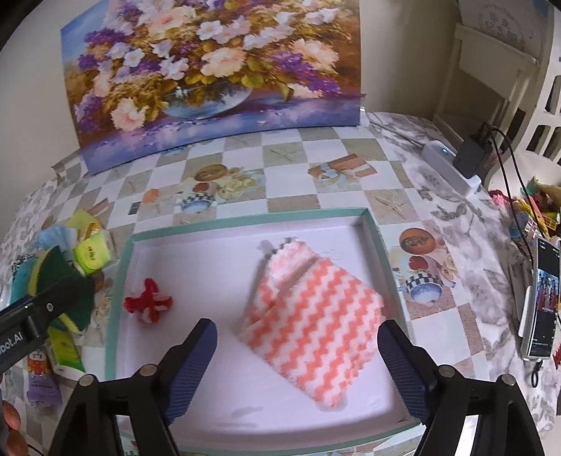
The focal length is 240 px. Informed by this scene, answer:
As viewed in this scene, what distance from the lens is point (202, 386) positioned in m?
0.178

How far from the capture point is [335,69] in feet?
1.156

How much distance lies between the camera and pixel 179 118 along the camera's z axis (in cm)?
38.3

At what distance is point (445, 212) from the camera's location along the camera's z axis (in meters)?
0.287

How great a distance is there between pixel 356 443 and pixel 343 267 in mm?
174

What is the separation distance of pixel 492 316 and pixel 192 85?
22.42 inches

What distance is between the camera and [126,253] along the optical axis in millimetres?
247

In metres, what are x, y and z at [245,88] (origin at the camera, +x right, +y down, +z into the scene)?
(-0.063, -0.247, 0.366)

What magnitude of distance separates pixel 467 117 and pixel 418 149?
0.358 metres

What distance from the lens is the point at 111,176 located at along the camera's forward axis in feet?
1.303

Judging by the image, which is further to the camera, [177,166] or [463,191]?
[177,166]

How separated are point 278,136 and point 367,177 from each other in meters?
0.172

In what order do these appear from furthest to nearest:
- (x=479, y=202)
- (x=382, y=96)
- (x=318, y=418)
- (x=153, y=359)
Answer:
(x=382, y=96) → (x=479, y=202) → (x=153, y=359) → (x=318, y=418)

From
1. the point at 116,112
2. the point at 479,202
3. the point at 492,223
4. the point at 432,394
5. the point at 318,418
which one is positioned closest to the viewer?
the point at 432,394

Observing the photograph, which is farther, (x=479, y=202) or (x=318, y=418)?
(x=479, y=202)

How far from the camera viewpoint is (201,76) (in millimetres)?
343

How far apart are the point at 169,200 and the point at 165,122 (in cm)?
17.5

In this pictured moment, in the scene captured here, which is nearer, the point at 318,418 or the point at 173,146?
the point at 318,418

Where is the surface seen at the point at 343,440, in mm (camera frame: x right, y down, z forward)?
(51, 178, 138)

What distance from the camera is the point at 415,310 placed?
21.1 cm

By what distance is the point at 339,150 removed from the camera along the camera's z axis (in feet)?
1.203

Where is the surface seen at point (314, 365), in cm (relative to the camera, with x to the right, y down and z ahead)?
(2.6, 11.0, 16.8)

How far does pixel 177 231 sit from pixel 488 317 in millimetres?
389
